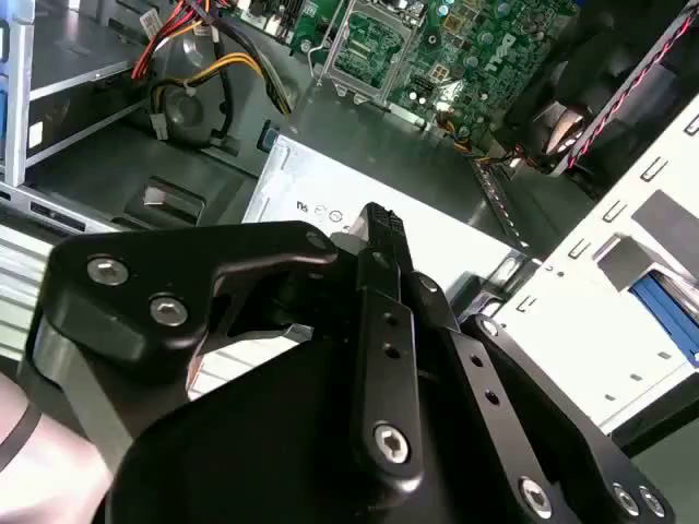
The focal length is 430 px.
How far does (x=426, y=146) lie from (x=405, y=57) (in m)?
0.065

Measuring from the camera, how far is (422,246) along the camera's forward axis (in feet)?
0.728

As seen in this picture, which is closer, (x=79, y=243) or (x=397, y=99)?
(x=79, y=243)

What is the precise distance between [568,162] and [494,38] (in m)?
0.146

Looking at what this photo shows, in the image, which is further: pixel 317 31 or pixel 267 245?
pixel 317 31

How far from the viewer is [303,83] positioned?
1.071 ft

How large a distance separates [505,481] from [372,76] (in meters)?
0.294

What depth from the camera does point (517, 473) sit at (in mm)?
69

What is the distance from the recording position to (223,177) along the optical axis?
34.2cm

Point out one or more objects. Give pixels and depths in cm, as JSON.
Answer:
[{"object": "pale holder", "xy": [590, 329], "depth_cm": 45.1}]

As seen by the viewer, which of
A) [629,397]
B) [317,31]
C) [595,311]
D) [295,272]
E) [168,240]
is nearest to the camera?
[168,240]

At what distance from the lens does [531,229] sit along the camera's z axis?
0.774ft

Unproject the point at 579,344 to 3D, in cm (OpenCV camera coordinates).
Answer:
(25.0, 9.2, 46.3)

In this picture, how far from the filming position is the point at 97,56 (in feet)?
0.848

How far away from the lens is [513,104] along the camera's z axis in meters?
0.269

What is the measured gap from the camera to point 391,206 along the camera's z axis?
211mm

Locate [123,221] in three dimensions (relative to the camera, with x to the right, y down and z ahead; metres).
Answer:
(-0.115, -0.020, 0.221)

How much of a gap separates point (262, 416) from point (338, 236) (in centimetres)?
8.0
